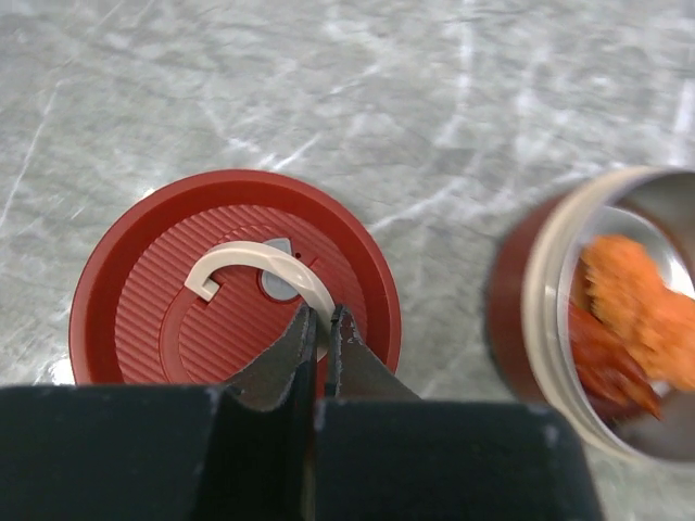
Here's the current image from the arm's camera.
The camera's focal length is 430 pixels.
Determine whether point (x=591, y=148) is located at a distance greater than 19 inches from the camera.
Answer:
No.
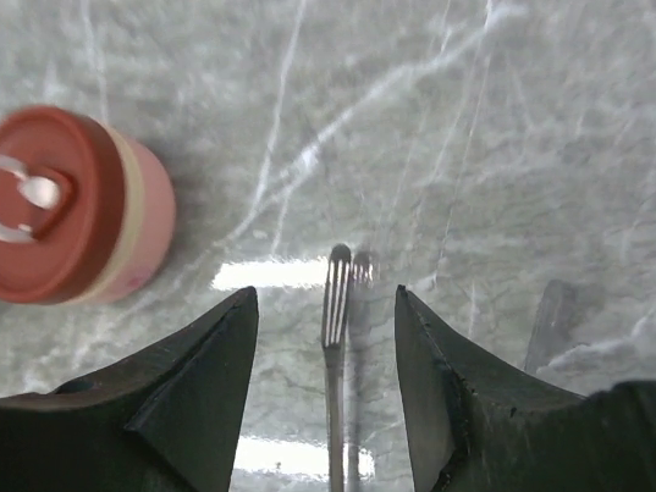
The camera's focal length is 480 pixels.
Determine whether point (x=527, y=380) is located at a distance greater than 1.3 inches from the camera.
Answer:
Yes.
